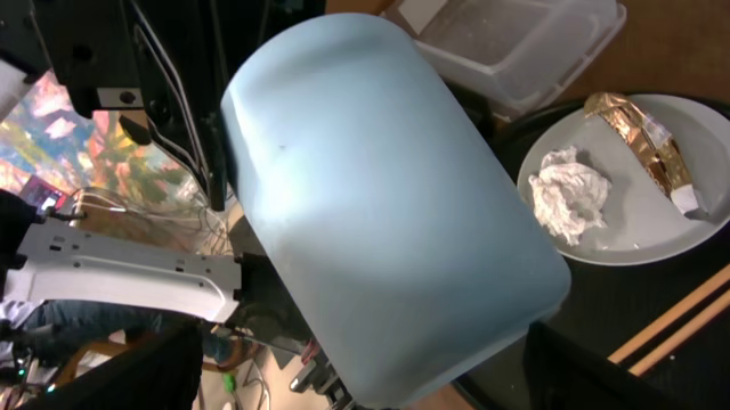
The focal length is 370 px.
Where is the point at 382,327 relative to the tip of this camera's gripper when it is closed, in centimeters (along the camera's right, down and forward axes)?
(0.5, -0.8, -1.3)

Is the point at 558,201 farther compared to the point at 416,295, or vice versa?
the point at 558,201

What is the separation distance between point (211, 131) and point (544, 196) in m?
0.359

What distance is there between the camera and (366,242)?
0.081m

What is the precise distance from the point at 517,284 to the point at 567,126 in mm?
408

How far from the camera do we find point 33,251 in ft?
1.036

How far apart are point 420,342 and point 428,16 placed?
0.689 meters

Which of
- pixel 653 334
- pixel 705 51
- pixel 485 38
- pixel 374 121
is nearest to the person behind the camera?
pixel 374 121

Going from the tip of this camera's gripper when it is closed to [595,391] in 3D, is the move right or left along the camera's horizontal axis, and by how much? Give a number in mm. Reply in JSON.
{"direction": "right", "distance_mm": 43}

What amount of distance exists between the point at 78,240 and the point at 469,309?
0.392 meters

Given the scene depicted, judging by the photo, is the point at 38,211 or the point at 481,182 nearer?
the point at 481,182

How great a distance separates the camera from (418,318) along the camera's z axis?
81 millimetres

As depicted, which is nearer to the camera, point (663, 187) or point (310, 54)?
point (310, 54)

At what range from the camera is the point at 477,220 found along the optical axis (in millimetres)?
84

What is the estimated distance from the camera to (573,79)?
0.463 metres

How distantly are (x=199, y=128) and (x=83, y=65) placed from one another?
0.254 feet

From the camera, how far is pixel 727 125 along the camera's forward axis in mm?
320

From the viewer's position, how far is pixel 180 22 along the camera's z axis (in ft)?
0.356

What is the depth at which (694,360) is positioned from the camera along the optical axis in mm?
284

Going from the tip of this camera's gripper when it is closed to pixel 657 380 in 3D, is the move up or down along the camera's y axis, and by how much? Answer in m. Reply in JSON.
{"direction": "down", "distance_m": 0.106}

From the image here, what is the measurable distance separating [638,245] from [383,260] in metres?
0.358

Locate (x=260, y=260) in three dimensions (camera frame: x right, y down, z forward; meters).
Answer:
(-0.123, 0.068, 0.451)

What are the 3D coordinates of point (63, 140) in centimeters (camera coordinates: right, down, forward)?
(-158.1, -33.8, 194.4)

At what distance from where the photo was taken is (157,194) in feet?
7.437

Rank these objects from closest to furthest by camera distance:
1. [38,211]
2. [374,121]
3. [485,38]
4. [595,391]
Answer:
[595,391] < [374,121] < [38,211] < [485,38]

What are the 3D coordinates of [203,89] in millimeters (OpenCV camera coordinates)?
(-44, -32, 103)

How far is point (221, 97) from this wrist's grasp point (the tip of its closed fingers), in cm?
7.8
